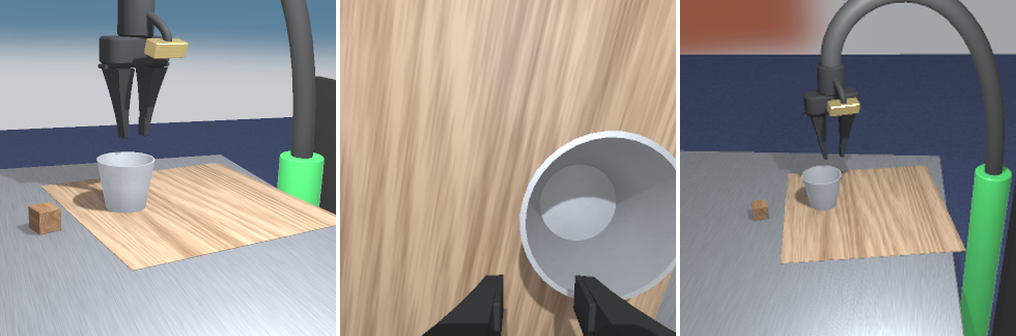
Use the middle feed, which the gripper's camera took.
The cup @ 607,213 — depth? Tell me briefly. The cup @ 607,213 sits about 0.231 metres away.
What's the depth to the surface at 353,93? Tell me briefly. It's about 0.238 metres away.
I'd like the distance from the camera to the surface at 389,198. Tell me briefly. 0.238 metres from the camera.
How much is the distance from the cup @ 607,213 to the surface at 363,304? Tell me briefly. approx 0.210 metres
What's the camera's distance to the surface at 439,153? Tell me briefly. It's roughly 0.237 metres from the lens.
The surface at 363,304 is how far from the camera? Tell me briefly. 0.239 metres or so.
